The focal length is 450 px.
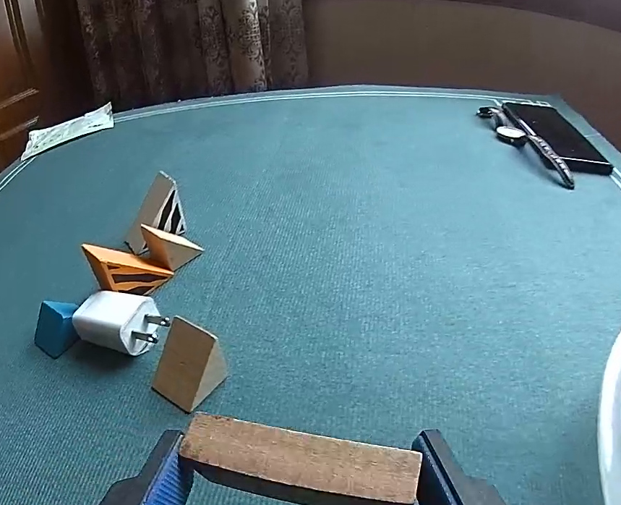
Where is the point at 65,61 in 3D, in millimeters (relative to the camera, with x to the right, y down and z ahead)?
(-705, -591, 1083)

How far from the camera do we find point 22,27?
94.2 centimetres

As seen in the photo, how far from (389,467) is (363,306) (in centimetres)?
15.0

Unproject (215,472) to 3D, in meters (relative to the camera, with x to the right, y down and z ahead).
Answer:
(-0.024, 0.053, 0.098)

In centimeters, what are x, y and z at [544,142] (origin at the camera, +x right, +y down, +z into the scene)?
(21.6, -10.9, 36.7)

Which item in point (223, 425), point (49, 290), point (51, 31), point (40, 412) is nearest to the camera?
point (223, 425)

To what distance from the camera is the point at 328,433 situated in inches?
7.02

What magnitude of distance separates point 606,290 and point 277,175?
26.9cm

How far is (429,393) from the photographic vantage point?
0.623 ft

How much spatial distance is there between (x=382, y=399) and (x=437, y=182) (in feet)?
0.69

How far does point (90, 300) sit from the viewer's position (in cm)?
23.3

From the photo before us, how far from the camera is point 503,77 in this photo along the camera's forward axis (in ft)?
2.27

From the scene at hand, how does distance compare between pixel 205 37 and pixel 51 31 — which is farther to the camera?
pixel 51 31

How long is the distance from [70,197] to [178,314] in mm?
244

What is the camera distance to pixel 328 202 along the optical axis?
331 millimetres

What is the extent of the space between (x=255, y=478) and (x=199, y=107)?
55.5 cm

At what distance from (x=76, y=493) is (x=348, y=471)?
0.468ft

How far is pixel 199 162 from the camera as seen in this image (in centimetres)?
41.6

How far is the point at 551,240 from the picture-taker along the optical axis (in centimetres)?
27.6

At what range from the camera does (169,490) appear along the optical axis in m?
0.09

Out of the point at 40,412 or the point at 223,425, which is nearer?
the point at 223,425

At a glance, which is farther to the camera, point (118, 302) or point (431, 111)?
point (431, 111)

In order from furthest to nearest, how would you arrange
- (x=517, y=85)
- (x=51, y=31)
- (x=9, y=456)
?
(x=51, y=31) > (x=517, y=85) > (x=9, y=456)
